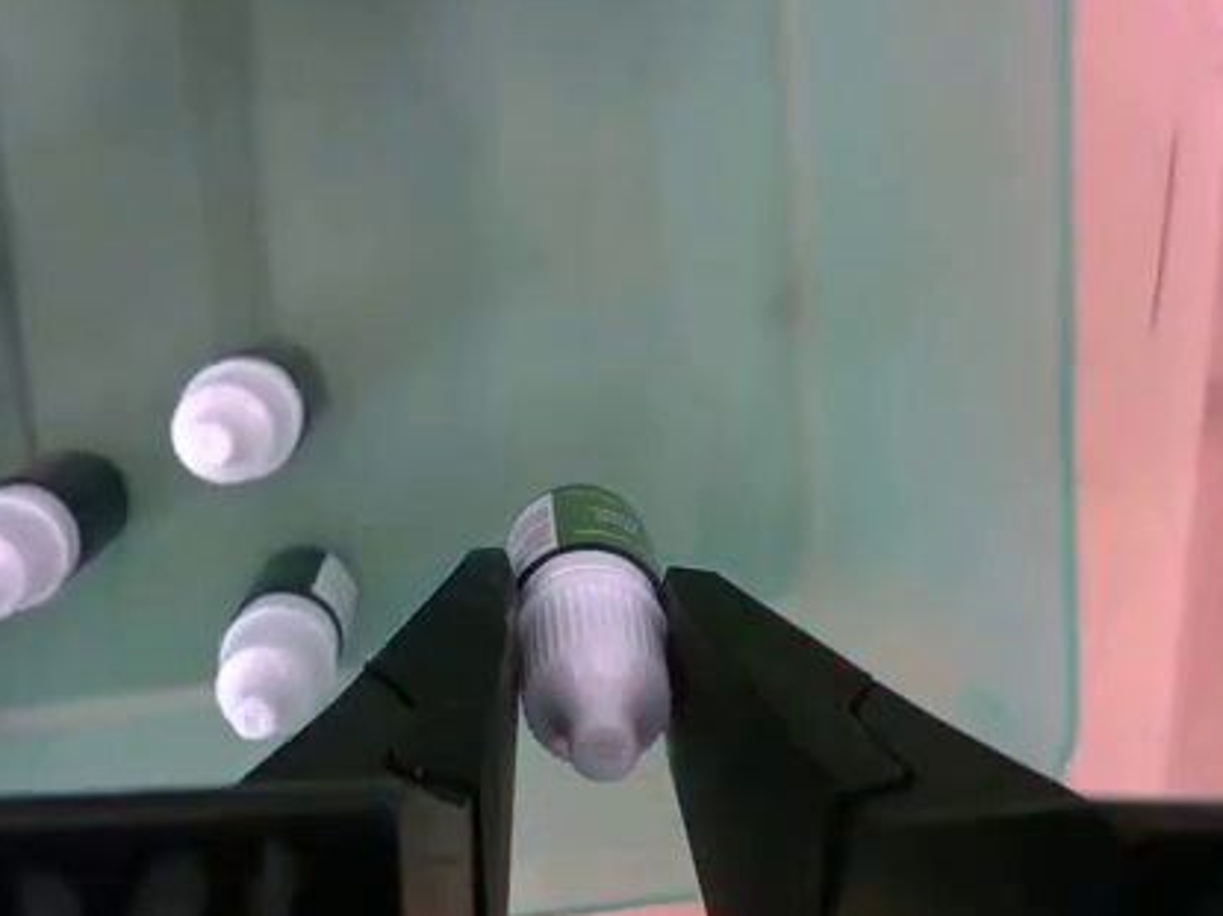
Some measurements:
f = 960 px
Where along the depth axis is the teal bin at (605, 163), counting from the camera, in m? 0.169
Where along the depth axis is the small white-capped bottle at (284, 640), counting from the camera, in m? 0.143
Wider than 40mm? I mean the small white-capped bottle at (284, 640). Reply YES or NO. NO
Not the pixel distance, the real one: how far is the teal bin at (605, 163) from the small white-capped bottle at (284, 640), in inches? 3.8
